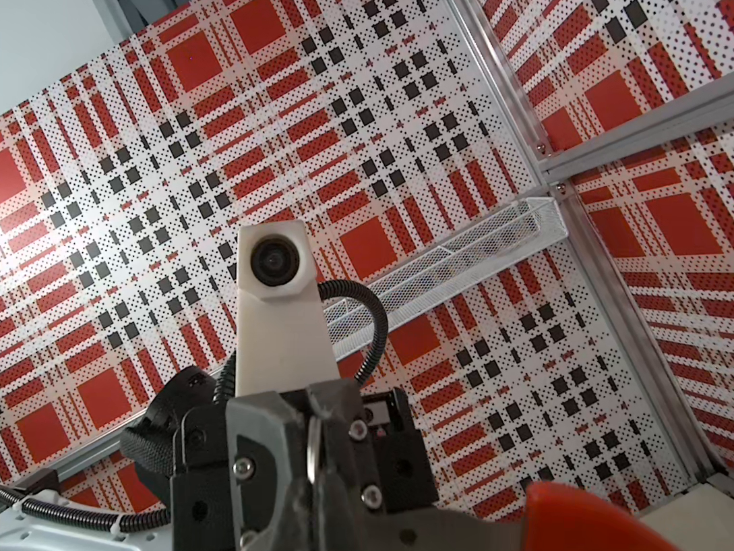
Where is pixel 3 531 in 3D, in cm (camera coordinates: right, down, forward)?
(-27.4, 18.0, 31.7)

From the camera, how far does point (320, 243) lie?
2.331 feet

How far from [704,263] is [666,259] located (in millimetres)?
53

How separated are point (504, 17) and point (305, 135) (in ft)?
1.049

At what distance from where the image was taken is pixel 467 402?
73.6 centimetres

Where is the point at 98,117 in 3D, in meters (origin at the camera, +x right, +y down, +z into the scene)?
(-0.436, -0.240, 0.676)

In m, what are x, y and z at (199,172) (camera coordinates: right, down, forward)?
(-0.268, -0.155, 0.691)

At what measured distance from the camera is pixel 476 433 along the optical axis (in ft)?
2.422

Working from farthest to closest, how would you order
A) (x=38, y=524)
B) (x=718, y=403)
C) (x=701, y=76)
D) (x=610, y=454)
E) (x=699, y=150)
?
(x=610, y=454), (x=718, y=403), (x=699, y=150), (x=701, y=76), (x=38, y=524)

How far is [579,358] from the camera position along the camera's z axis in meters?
0.745

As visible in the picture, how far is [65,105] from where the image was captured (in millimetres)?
671

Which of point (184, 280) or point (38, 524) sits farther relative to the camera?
point (184, 280)

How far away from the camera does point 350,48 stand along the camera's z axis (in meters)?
0.703

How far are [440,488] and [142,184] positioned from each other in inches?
25.58

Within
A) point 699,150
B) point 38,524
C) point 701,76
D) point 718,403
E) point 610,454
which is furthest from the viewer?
point 610,454

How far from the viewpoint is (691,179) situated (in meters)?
0.510

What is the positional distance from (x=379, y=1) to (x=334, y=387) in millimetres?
689

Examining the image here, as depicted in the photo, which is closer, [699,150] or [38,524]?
[38,524]

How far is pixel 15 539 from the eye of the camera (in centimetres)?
30.7

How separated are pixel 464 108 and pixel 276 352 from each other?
0.618 m

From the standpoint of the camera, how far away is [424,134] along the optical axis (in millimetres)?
717

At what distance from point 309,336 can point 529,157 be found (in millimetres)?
601

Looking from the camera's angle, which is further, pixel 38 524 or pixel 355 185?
pixel 355 185
